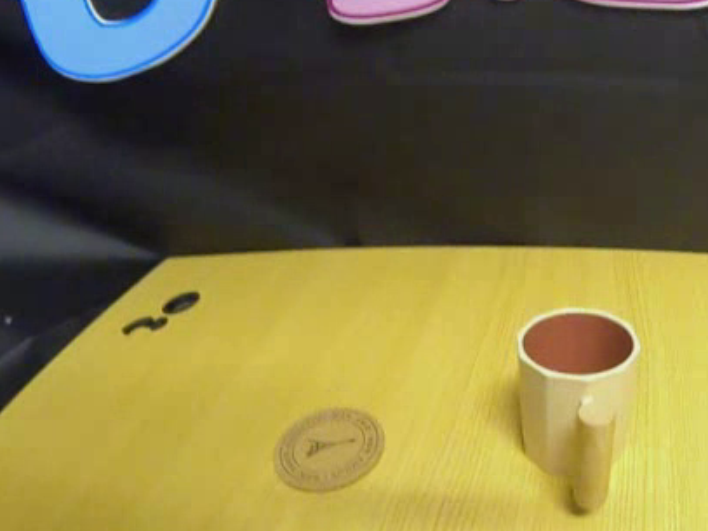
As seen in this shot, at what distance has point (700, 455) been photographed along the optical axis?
307 mm

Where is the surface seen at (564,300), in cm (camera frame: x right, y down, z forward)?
(21.0, 3.6, 53.0)

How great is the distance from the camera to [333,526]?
1.104 feet

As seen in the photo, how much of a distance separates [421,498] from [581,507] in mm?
110

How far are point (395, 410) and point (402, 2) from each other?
413 millimetres

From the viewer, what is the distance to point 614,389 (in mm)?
289

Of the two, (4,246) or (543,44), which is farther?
(4,246)

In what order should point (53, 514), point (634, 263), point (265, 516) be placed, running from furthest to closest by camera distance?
1. point (634, 263)
2. point (53, 514)
3. point (265, 516)

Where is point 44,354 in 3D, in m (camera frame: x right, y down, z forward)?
(-0.555, 0.143, 0.869)

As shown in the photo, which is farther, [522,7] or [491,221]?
[491,221]

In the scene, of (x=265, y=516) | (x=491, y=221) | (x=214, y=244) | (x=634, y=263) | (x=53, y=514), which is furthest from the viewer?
(x=214, y=244)

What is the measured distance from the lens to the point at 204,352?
599 mm

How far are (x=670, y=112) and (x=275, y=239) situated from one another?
1.682ft

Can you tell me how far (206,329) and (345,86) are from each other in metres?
0.346

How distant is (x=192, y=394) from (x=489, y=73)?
450 millimetres

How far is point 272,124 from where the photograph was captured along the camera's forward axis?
61.1 cm

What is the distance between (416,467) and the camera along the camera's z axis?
37.1cm

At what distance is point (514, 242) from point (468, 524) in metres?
0.418

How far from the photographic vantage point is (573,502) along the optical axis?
12.00 inches

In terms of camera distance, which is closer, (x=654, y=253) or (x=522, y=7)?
(x=522, y=7)

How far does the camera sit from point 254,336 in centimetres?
60.4

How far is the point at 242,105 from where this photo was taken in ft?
1.978

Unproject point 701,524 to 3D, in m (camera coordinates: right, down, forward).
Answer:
(0.209, 0.175, 0.256)
